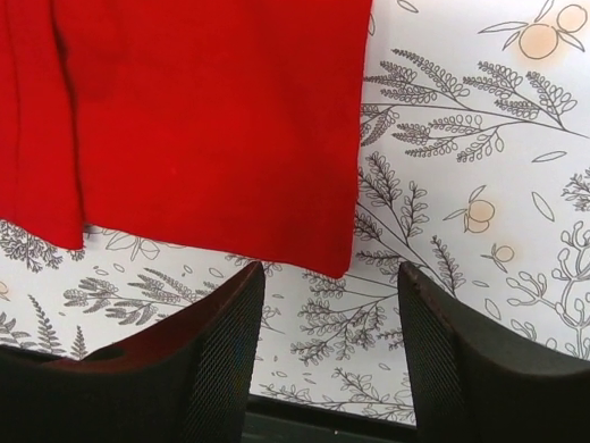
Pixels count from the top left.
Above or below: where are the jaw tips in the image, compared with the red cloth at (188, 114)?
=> Below
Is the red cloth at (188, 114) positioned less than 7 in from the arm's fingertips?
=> Yep
